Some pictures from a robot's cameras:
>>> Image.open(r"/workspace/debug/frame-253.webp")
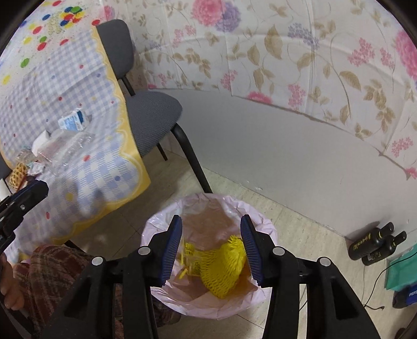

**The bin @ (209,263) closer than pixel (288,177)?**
Yes

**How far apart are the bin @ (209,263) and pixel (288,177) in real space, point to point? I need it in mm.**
370 millimeters

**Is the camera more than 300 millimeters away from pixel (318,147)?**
Yes

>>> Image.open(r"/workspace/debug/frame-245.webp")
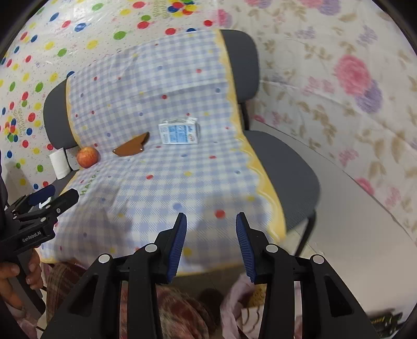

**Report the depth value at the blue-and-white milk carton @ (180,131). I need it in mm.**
427 millimeters

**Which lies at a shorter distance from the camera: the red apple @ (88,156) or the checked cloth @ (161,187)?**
The checked cloth

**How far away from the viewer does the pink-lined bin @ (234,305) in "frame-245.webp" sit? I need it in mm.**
279 millimeters

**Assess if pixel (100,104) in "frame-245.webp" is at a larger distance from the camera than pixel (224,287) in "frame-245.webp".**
No

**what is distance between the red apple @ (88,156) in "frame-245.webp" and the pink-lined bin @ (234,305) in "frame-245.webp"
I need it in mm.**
609 millimeters

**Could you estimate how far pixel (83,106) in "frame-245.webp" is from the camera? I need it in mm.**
371 millimeters

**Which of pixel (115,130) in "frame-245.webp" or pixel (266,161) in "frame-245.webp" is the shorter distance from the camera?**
Pixel (266,161) in "frame-245.webp"

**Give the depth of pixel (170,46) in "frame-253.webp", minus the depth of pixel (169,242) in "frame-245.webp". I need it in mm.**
348 millimeters

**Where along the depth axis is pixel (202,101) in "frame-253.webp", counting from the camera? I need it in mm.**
530 millimeters

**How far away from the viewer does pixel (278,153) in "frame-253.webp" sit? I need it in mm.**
470 millimeters

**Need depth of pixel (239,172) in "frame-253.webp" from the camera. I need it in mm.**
663 millimeters

